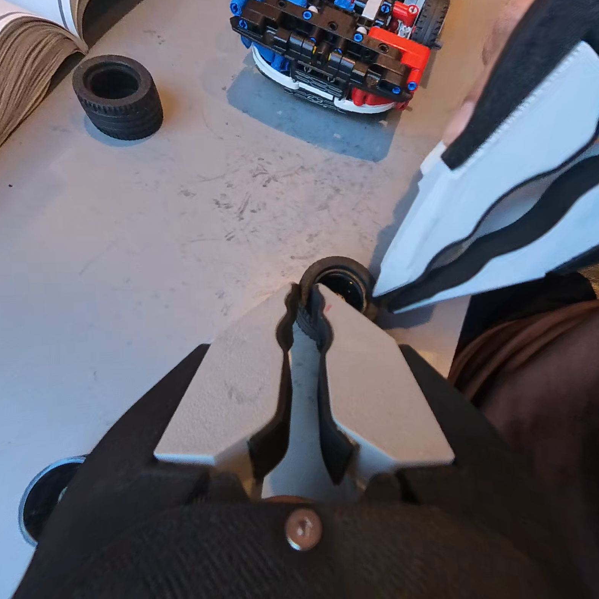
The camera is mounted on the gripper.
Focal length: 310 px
(1) If I'm looking through this camera, how far away is pixel (74,108)?
Solution: 20.3 cm
(2) If I'm looking through this camera, how far away is pixel (202,389)?
Solution: 7.9 cm
(3) If I'm looking through this camera, how far away is pixel (107,52)?
Solution: 22.4 cm
(4) If I'm looking through this camera, how far away is pixel (232,263)?
Solution: 17.8 cm
(5) If I'm looking through this camera, how far away is pixel (335,462)?
Solution: 7.3 cm
(6) If I'm looking through this camera, how far away is pixel (208,266)?
Solution: 17.5 cm
(7) I'd like the distance from the camera to pixel (108,385).
Solution: 14.6 cm
(8) What is the direct line distance between pixel (232,263) and pixel (107,52)?
Solution: 18.2 cm
